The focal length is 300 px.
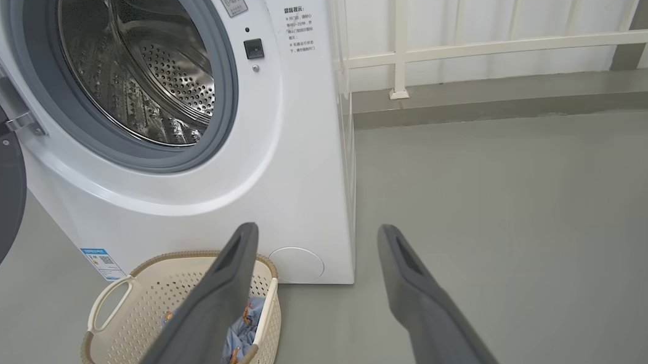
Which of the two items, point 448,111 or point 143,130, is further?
point 448,111

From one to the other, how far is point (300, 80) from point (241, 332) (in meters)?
0.388

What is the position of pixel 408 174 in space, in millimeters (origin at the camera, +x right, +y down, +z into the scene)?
(240, -20, 895)

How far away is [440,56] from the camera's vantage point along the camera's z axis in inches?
42.65

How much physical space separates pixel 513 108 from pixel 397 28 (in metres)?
0.476

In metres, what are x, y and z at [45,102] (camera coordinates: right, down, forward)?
(-0.412, -0.119, 0.422)

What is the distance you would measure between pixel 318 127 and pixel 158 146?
0.976 ft

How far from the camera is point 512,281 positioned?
1.894 feet

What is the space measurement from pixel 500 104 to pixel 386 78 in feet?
1.312

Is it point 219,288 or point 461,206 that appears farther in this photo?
point 461,206

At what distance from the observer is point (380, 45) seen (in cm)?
109.7

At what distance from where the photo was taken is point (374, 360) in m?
0.490

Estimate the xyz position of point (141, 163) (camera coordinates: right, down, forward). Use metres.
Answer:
(-0.296, -0.029, 0.482)

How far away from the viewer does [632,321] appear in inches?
19.31

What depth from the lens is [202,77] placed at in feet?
2.290

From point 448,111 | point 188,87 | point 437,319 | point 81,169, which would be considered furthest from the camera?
point 448,111

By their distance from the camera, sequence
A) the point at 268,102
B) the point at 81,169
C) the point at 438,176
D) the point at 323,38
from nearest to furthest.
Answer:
the point at 323,38 → the point at 268,102 → the point at 81,169 → the point at 438,176

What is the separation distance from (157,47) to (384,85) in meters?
0.809

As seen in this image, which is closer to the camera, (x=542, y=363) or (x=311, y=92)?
(x=311, y=92)

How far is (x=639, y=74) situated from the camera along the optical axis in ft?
3.547

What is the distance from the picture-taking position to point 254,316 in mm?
511

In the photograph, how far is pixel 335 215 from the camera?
1.578ft

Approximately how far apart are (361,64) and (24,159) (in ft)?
3.184
